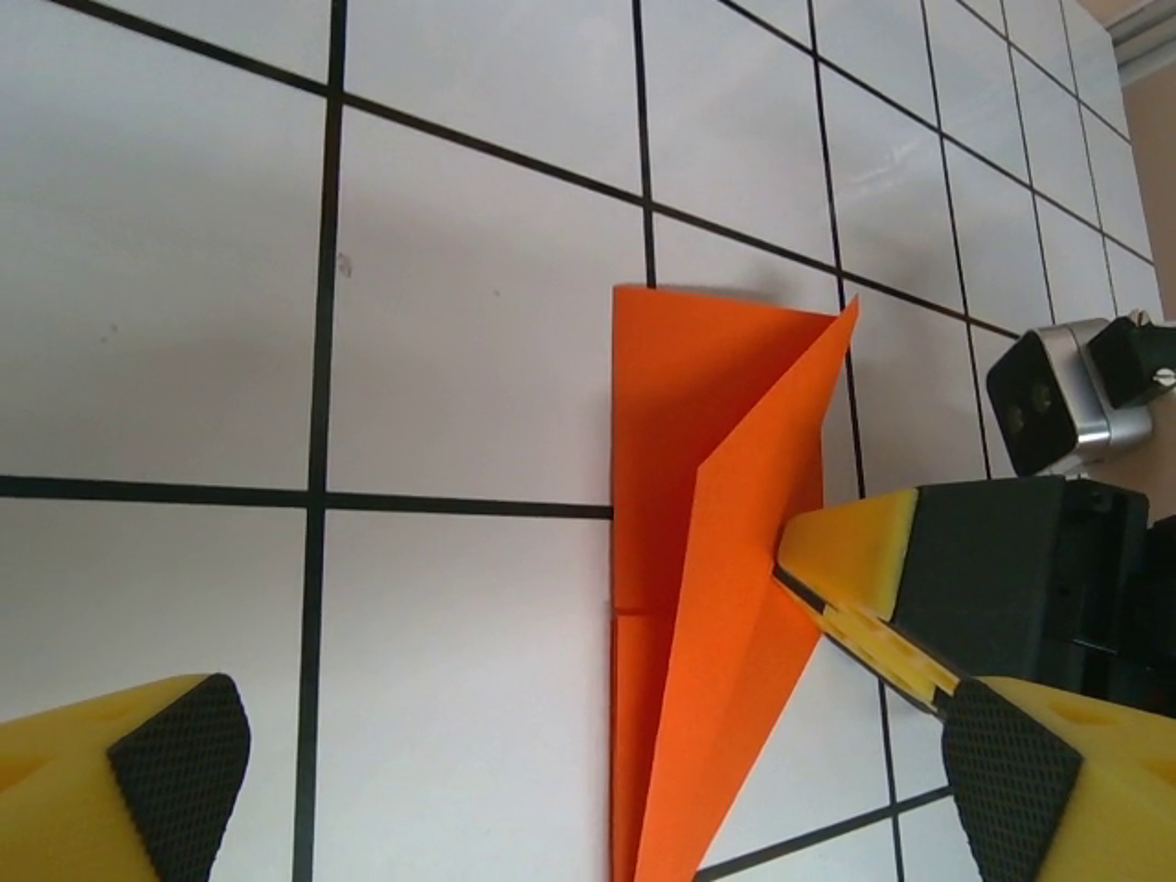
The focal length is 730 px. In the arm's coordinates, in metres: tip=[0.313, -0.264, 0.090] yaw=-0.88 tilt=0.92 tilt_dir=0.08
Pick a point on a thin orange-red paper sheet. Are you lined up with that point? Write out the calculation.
Thin orange-red paper sheet: at (724, 384)
Spot straight below the gripper: (366, 674)
Offset right in the image ≈ 0.111 m
Offset up in the image ≈ 0.087 m
Image right, in the arm's axes = (cos(yaw), sin(yaw)) = (cos(-0.88), sin(-0.88)) = (0.637, -0.771)
Image up, in the arm's axes = (-sin(yaw), cos(yaw)) = (0.771, 0.637)
Move = offset right * image right + offset up * image up = 0.111 * (0.637, -0.771) + 0.087 * (0.771, 0.637) = (0.138, -0.030) m
Goal = tip + move = (0.313, -0.264) + (0.138, -0.030) = (0.451, -0.294) m
Length of the move = sqrt(0.138^2 + (-0.030)^2) = 0.141 m
Lined up (within 0.02 m)? 0.141 >= 0.02, so no
